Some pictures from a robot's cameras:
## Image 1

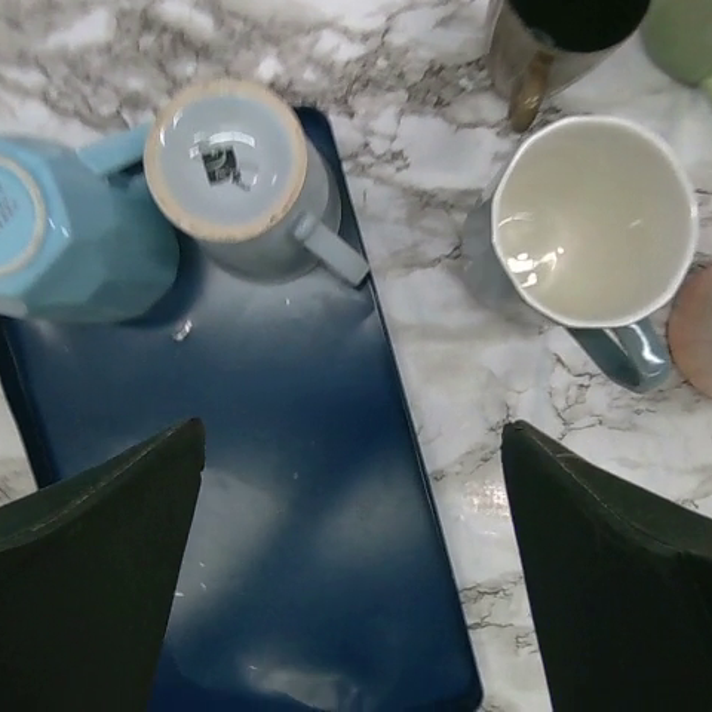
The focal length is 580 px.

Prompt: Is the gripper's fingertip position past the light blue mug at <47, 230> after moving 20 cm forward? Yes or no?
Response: yes

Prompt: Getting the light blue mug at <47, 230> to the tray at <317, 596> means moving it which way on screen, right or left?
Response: right

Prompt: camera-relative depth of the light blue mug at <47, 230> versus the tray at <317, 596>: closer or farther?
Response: closer

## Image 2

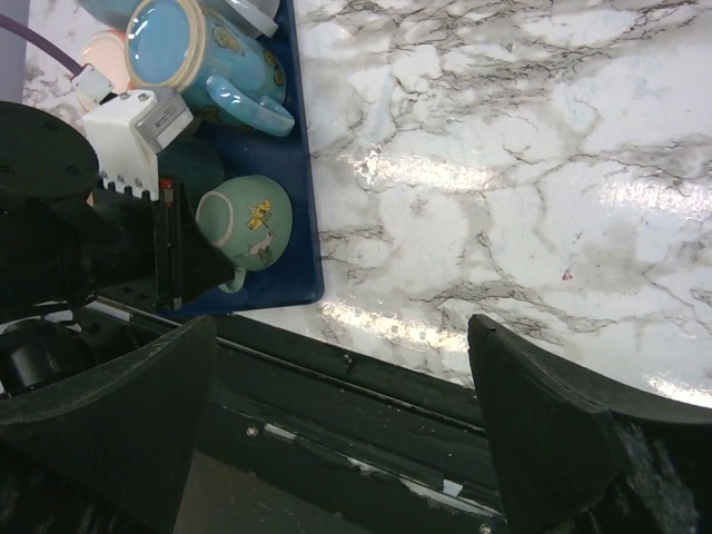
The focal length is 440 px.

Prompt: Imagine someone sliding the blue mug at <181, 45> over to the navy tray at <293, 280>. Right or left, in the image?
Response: right

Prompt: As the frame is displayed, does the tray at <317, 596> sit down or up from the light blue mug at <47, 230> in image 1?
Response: down

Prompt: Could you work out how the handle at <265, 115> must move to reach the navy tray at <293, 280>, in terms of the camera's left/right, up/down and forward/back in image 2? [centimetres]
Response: 1.3 cm to the right, 13.6 cm down, 6.7 cm forward

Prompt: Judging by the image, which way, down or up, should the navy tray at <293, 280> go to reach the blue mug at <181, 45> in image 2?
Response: up

